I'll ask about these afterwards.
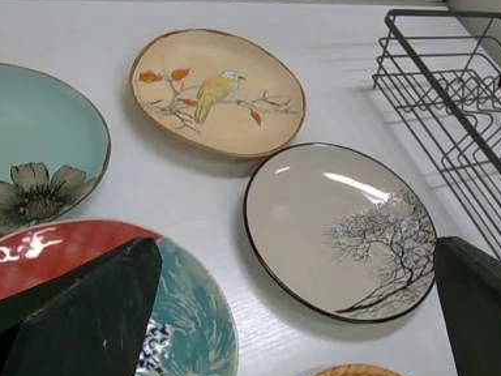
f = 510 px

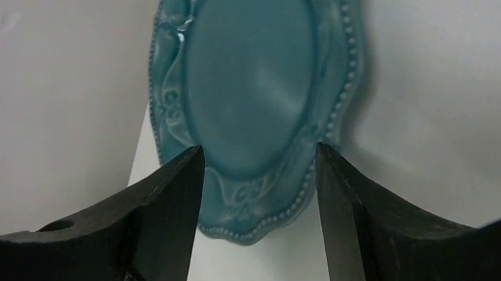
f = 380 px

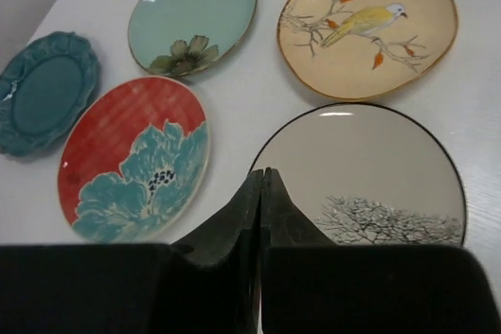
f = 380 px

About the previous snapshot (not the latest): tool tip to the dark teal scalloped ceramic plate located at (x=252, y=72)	8.7 cm
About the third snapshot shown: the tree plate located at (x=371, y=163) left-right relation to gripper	right
